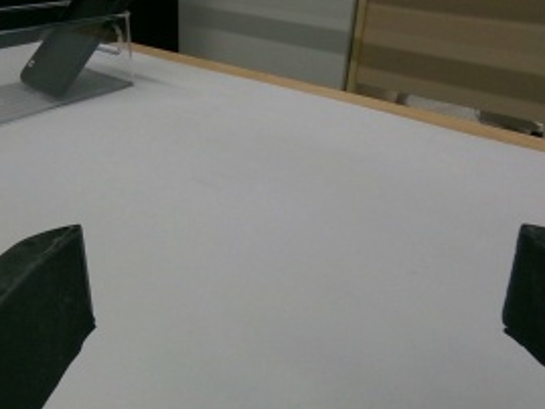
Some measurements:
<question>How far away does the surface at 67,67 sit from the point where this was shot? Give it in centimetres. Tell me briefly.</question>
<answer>The surface at 67,67 appears at a camera distance of 40.4 centimetres.</answer>
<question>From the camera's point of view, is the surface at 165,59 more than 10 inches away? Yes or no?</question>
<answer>yes</answer>
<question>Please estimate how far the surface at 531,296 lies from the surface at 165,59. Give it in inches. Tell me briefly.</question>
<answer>distance from the surface at 531,296 to the surface at 165,59 is roughly 22.7 inches</answer>
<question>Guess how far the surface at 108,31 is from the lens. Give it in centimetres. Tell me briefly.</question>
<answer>The surface at 108,31 sits 42.4 centimetres from the camera.</answer>
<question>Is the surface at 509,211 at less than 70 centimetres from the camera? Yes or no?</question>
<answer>yes</answer>
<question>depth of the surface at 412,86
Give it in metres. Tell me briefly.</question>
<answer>The surface at 412,86 has a depth from the camera of 1.488 metres.</answer>
